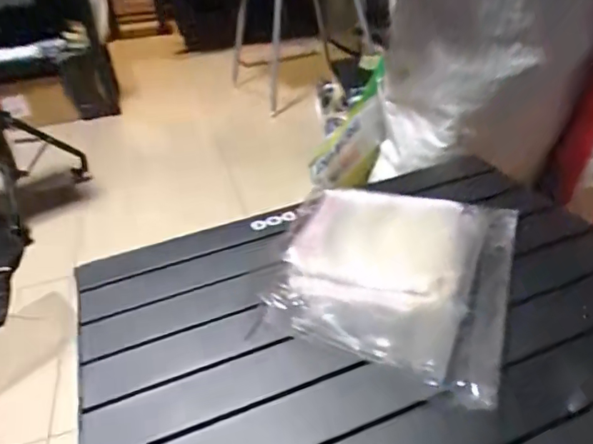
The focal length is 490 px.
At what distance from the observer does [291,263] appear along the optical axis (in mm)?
552

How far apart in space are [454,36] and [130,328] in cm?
75.3

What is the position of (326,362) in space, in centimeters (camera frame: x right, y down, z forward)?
(2.8, 12.9, 44.6)

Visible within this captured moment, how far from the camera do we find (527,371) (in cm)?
42.1

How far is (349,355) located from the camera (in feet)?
1.472

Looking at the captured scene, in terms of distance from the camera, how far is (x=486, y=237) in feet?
1.808

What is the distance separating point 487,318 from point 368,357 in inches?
4.87

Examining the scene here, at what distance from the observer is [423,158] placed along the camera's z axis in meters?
0.804

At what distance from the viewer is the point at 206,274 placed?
1.879 ft

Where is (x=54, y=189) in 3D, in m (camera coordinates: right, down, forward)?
(-0.901, -0.121, 1.819)

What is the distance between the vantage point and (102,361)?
1.567ft

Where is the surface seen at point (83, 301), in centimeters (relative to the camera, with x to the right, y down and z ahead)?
(-24.0, 9.0, 55.1)

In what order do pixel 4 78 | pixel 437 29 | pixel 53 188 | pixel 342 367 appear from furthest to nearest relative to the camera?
pixel 4 78 → pixel 53 188 → pixel 437 29 → pixel 342 367

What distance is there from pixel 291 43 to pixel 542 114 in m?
1.906

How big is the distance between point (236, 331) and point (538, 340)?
285 millimetres

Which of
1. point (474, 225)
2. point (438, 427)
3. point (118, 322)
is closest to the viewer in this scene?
point (438, 427)

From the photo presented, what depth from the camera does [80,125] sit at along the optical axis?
91.60 inches

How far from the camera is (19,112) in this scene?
204.6 centimetres

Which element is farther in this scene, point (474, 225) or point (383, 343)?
point (474, 225)

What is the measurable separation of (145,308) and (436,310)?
1.010 feet

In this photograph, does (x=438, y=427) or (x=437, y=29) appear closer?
(x=438, y=427)

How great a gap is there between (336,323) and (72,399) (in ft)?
2.403

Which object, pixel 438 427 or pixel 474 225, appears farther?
pixel 474 225
